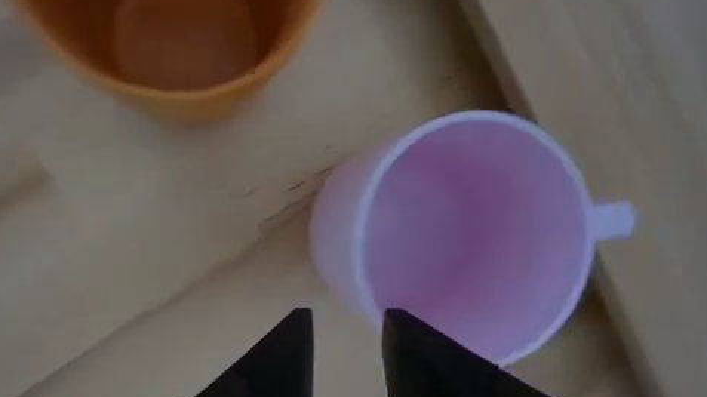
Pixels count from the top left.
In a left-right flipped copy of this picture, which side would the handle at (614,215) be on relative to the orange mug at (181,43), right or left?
left

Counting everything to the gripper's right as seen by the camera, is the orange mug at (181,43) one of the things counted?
no

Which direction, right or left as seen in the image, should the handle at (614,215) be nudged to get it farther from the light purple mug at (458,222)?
right

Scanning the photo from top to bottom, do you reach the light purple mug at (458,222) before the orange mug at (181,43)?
no

